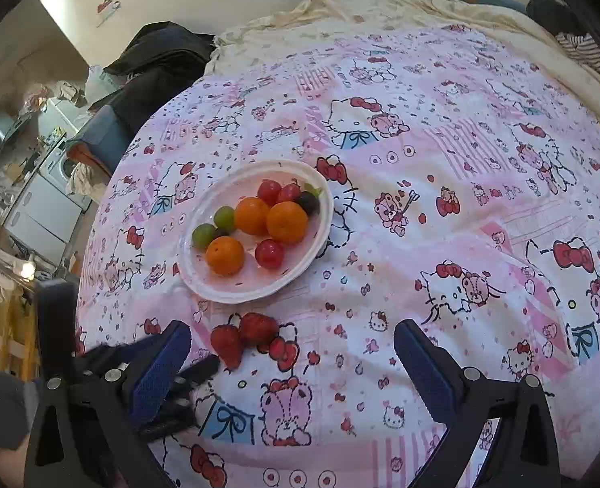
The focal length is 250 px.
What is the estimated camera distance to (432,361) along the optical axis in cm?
7.3

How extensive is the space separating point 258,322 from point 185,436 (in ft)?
0.451

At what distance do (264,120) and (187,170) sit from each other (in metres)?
0.169

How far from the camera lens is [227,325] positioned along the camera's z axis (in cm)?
22.8

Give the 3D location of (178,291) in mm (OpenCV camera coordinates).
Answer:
(-145, 56, 268)

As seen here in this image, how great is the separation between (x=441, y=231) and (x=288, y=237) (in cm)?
15.5

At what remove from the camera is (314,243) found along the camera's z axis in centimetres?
24.2

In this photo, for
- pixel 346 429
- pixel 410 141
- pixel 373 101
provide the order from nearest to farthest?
pixel 346 429 < pixel 410 141 < pixel 373 101

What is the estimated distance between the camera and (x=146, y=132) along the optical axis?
0.468 m

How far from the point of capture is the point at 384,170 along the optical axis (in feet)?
0.862

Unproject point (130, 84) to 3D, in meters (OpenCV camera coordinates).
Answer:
(-0.564, -0.546, 0.564)

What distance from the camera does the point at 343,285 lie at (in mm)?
216

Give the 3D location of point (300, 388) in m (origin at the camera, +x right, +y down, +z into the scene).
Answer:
(0.001, 0.118, 0.180)

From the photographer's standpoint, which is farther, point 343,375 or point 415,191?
point 415,191

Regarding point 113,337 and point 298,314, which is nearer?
point 298,314

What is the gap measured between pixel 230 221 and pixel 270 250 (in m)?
0.081

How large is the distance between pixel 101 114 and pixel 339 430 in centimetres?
80.3

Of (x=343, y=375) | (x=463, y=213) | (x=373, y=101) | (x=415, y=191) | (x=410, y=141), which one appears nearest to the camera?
(x=343, y=375)

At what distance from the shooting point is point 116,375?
0.058 m

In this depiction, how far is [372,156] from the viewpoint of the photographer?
0.279 m

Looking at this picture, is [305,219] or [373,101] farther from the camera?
[373,101]

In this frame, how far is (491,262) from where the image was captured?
0.170 m

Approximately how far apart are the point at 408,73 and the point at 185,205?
1.545 feet
